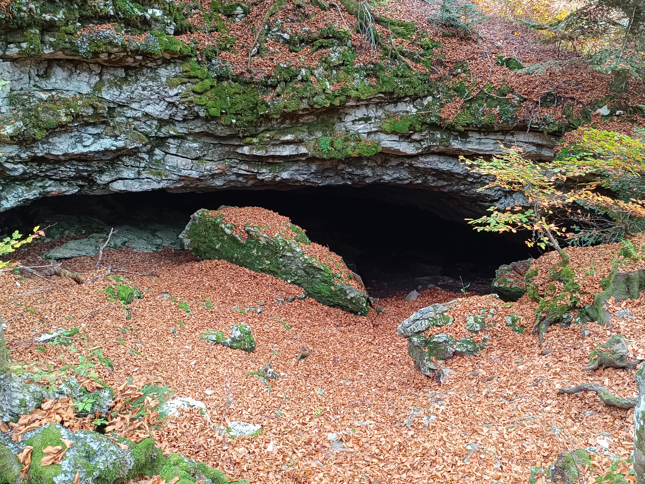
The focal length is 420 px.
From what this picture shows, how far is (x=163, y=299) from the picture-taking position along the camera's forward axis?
7892 mm

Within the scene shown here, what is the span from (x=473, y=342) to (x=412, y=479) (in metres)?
2.70

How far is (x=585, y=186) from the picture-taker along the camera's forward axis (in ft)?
28.5

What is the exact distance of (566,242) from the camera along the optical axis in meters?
9.46

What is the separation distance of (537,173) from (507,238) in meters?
8.68

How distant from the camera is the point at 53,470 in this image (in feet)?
11.4

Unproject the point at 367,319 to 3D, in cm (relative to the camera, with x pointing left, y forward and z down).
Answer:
(-103, 933, 173)

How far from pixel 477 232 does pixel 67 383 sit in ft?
47.8

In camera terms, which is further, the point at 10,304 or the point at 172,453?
the point at 10,304

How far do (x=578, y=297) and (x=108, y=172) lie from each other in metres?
9.65

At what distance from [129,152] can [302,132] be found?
3.80m

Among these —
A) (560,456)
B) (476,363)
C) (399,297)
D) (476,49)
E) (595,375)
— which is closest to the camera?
(560,456)

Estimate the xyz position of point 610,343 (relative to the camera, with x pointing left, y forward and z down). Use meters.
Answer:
(-3.52, 4.83, 1.24)

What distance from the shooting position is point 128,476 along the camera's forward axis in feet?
12.1

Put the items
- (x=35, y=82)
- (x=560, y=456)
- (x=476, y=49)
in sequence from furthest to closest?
1. (x=476, y=49)
2. (x=35, y=82)
3. (x=560, y=456)

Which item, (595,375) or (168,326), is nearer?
(595,375)

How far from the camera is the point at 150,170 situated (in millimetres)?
9919

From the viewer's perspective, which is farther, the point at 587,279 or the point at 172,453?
the point at 587,279

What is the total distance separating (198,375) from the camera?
18.9ft

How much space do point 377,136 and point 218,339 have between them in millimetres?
5957

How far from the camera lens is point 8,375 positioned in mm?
3749

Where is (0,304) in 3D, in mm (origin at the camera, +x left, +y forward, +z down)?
(4366, 6203, 858)

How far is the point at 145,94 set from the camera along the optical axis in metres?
8.81
